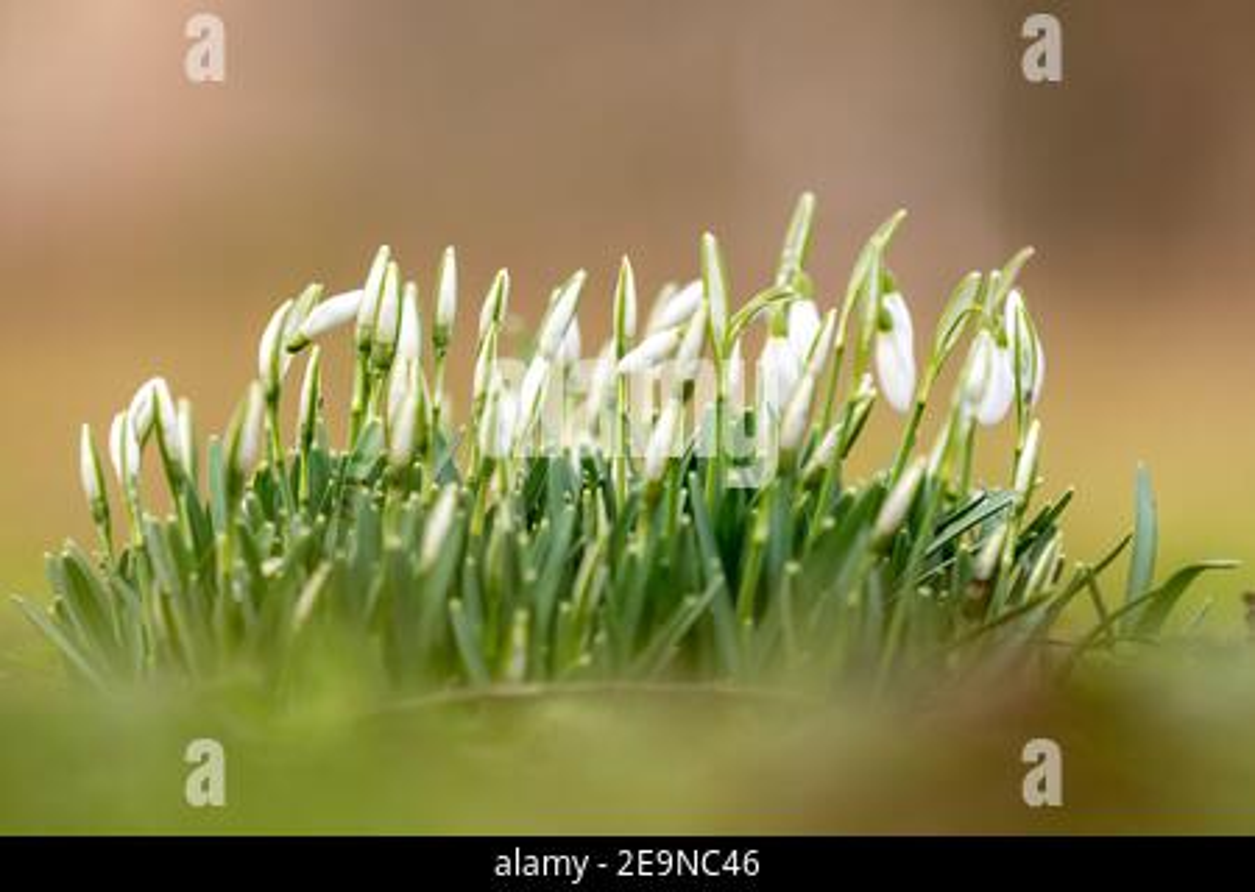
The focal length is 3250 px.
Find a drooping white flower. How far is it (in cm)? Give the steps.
Location: (896, 352)
Opposite edges: (893, 294), (899, 411)
Span in the image = sqrt((899 - 893)^2 + (411 - 294)^2) = 117 px
Physical span: about 2.3 cm
Depth = focal length * physical span / span in the image = 3250 * 2.3 / 117 = 63.9 cm
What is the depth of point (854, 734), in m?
0.599
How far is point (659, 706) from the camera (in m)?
0.599
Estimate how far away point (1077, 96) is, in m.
0.763
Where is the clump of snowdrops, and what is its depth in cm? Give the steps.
Location: (601, 497)
Opposite edges: (48, 564), (1144, 489)
Span in the image = sqrt((1144 - 48)^2 + (564 - 489)^2) = 1099 px
Physical span: about 21.7 cm
Depth = focal length * physical span / span in the image = 3250 * 21.7 / 1099 = 64.2 cm
